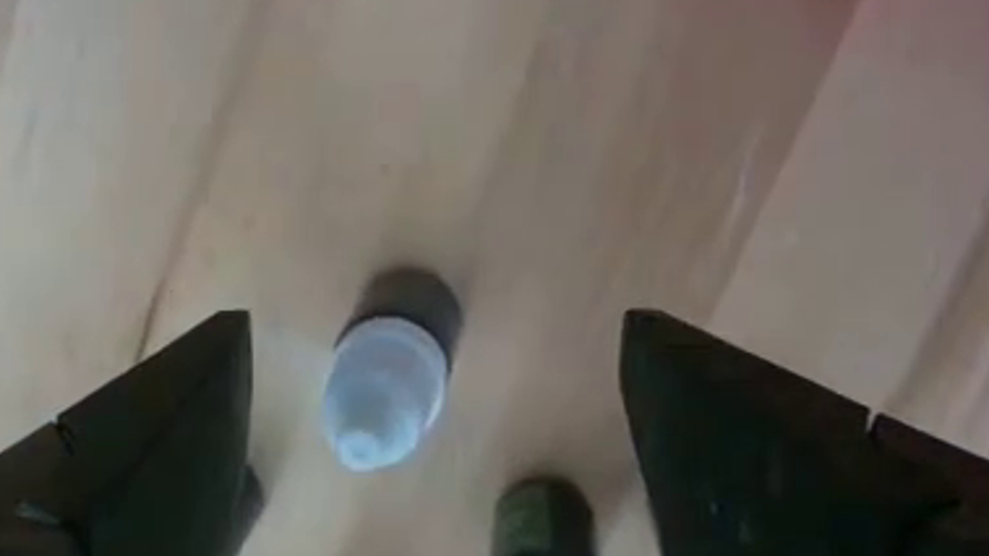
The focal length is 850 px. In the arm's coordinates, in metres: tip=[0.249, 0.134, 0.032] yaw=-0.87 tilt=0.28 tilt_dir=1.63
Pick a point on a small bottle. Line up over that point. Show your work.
Small bottle: pixel (392, 358)
Where the gripper would land: (488, 276)
Error right in the picture: about -0.010 m
Error up in the picture: about -0.004 m
Picture right, in the arm's axes = (cos(yaw), sin(yaw)) = (cos(-0.87), sin(-0.87)) = (0.645, -0.764)
Picture up, in the arm's axes = (-sin(yaw), cos(yaw)) = (0.764, 0.645)
Move = error right * picture right + error up * picture up = -0.010 * (0.645, -0.764) + (-0.004) * (0.764, 0.645) = (-0.010, 0.005) m
Target = tip + move = (0.249, 0.134) + (-0.010, 0.005) = (0.239, 0.139) m
Distance to move = sqrt((-0.010)^2 + 0.005^2) = 0.011 m
Lined up already (within 0.02 m)? 0.011 < 0.02, so yes
